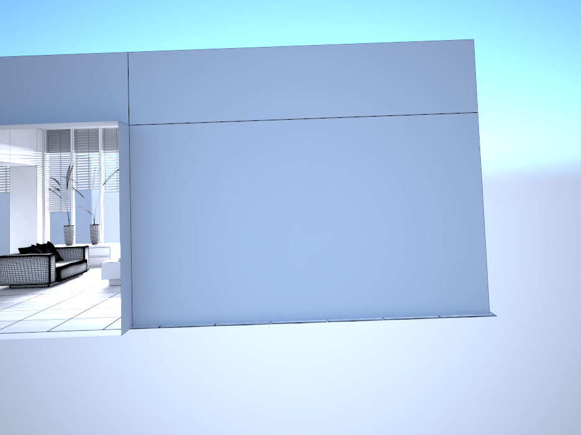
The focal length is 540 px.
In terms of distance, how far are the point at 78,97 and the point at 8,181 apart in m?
7.63

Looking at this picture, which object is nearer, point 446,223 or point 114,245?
point 446,223

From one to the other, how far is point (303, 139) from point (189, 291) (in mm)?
2087

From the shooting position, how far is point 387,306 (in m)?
6.07

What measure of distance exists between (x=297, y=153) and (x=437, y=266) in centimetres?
197

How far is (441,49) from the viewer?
19.5 feet

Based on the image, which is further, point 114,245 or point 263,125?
point 114,245

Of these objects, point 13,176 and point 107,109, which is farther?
point 13,176

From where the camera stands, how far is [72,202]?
12328 millimetres

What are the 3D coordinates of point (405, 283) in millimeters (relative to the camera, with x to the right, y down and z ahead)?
(1256, 719, 6057)

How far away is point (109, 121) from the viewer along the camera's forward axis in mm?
5730

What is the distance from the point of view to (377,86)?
19.6ft

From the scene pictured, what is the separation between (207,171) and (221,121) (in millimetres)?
572

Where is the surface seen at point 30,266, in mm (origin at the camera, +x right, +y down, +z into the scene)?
(-4222, 794, 9048)

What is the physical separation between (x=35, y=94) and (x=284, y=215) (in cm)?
311

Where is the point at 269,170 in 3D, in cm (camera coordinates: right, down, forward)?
(-23, -52, 603)

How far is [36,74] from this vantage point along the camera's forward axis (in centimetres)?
604

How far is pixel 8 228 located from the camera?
63.9 feet

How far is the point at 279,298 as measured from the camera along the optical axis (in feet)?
20.0

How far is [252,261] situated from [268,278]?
0.26m

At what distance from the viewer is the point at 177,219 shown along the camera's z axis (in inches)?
239
